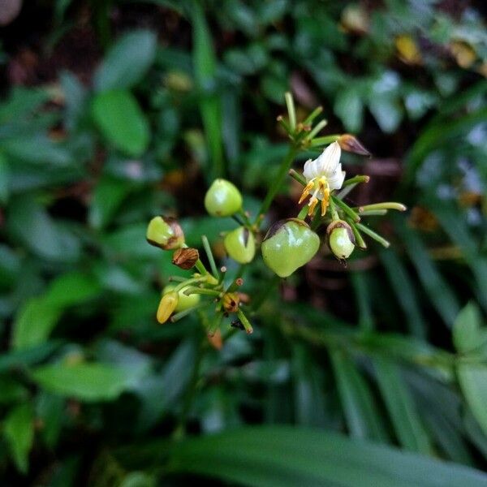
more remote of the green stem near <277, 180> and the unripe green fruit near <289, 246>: The green stem.
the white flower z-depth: 6 inches.
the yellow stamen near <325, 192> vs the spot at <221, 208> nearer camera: The yellow stamen near <325, 192>.
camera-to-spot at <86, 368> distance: 10 inches.
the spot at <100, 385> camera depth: 9 inches.
